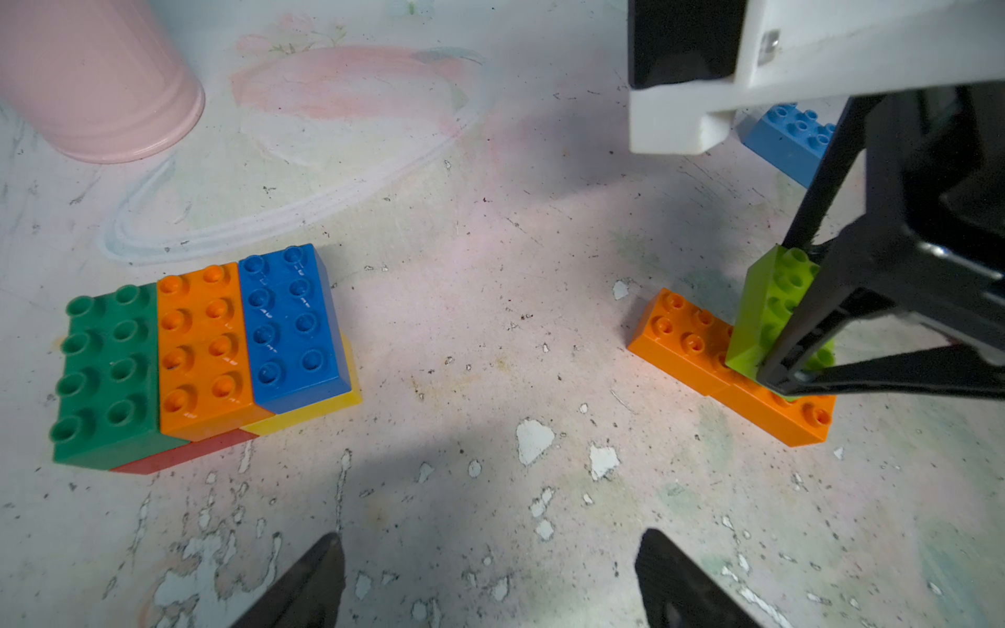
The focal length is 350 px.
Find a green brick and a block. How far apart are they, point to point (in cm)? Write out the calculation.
Green brick: at (780, 276), depth: about 15.2 cm
Block: at (207, 397), depth: about 13.3 cm
Difference in the image plane: about 23.6 cm
Depth difference = 15.2 - 13.3 = 1.9 cm
Straight-line distance = sqrt(difference in the image plane^2 + depth difference^2) = sqrt(23.6^2 + 1.9^2) = 23.7 cm
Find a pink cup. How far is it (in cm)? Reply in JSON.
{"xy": [99, 81], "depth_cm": 18.6}
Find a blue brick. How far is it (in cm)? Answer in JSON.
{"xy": [294, 341], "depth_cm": 14.3}
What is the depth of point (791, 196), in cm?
24.7
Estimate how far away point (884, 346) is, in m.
0.21
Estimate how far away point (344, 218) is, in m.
0.21
